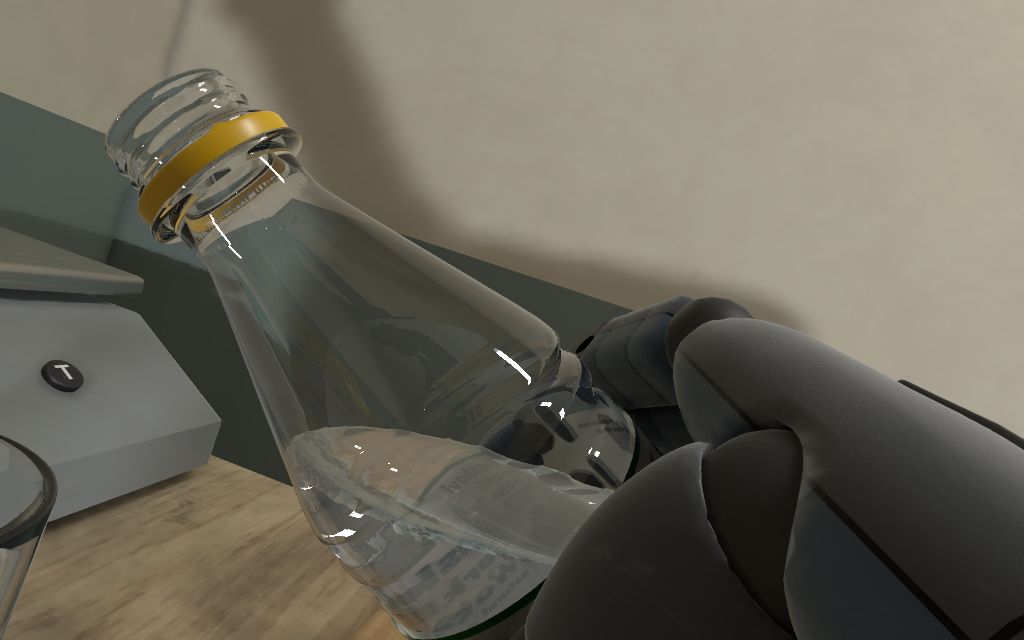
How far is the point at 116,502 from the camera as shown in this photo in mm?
317

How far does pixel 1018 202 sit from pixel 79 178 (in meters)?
1.025

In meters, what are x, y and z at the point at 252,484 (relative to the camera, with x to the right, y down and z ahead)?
(-0.168, 0.107, 0.391)

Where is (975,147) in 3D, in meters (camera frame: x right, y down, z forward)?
(0.491, -0.183, 0.639)

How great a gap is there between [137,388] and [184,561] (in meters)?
0.101

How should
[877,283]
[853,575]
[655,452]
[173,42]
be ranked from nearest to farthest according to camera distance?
[853,575], [655,452], [877,283], [173,42]

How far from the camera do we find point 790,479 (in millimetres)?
65

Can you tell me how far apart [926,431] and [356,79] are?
29.98 inches

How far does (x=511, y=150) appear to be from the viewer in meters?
0.698

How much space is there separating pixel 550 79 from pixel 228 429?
56.9cm

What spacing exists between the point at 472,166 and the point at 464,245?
3.65 inches

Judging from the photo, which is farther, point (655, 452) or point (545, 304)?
point (545, 304)

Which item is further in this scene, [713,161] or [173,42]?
[173,42]

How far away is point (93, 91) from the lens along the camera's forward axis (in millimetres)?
666

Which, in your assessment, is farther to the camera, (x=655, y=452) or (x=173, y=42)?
(x=173, y=42)

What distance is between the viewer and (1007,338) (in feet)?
2.077

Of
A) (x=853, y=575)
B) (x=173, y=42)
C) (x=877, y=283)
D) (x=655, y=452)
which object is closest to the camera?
(x=853, y=575)

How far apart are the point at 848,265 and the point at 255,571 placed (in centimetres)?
63.3

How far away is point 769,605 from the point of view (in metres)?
0.064

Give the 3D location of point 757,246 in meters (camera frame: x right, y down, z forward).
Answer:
(0.271, -0.081, 0.664)

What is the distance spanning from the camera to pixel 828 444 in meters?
0.064

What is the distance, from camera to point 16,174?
0.613m

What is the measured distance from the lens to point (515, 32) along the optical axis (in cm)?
69.9
